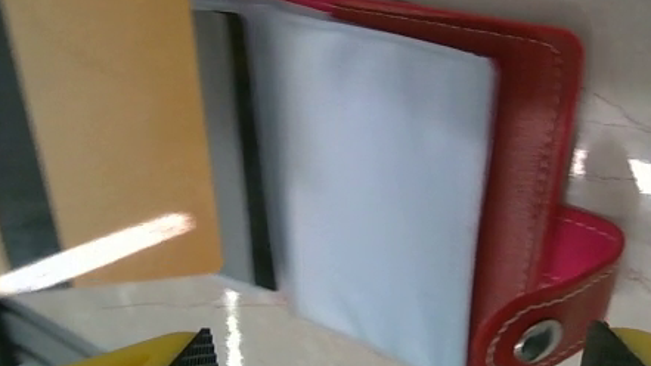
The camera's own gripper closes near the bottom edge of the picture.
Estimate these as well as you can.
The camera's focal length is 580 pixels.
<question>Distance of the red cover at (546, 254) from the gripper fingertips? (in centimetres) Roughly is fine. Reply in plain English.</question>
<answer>Straight-line range from the fingertips to the red cover at (546, 254): 6 centimetres.</answer>
